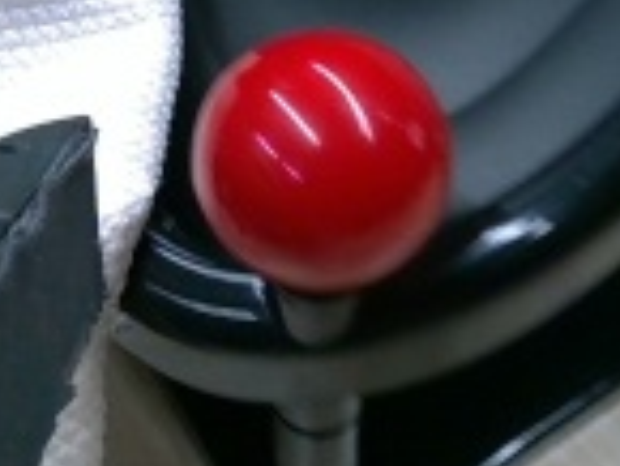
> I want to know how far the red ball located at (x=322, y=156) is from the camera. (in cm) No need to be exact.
10
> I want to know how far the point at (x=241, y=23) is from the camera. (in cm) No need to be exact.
18
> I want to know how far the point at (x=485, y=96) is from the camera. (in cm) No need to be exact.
15
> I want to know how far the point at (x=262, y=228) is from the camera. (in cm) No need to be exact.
11
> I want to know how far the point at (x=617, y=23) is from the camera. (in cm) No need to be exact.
14
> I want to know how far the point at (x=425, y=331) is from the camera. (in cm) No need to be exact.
13
